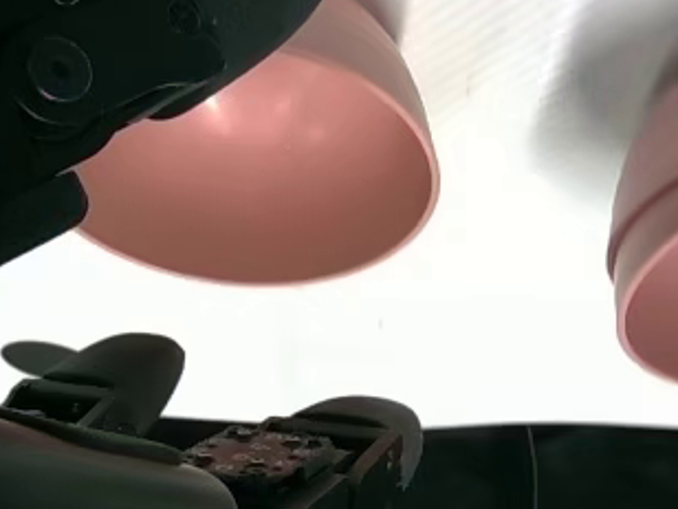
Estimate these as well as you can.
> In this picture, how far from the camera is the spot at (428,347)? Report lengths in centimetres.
Estimated at 45.4 cm.
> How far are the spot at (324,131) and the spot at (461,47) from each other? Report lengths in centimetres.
Close to 5.2 cm.
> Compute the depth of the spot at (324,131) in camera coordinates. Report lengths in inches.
Somewhere near 11.7 in.
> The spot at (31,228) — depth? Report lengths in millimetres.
Around 92 mm.
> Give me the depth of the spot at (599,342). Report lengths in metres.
Looks like 0.443 m.
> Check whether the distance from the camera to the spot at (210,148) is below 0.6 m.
yes
